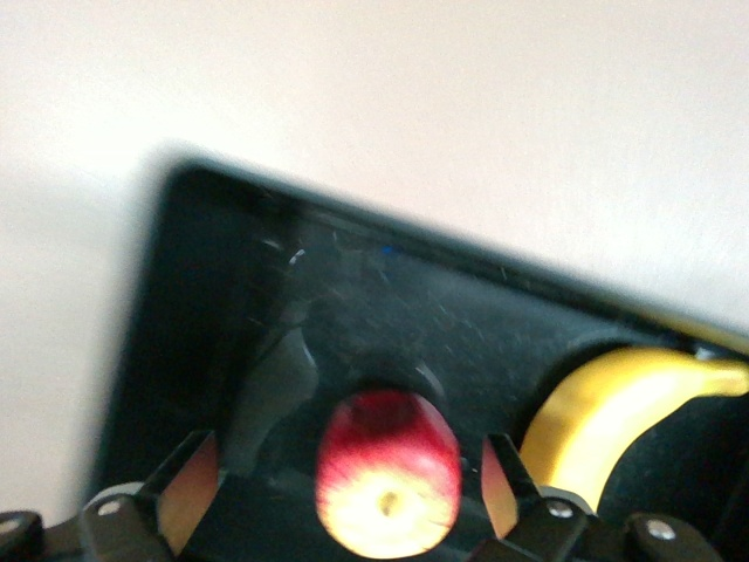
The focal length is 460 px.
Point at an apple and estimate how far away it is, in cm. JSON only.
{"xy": [389, 456], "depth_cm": 18.7}
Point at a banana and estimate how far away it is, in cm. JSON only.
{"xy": [627, 389], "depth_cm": 21.7}
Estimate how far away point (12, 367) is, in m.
0.269
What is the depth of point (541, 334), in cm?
24.4
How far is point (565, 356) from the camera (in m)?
0.245
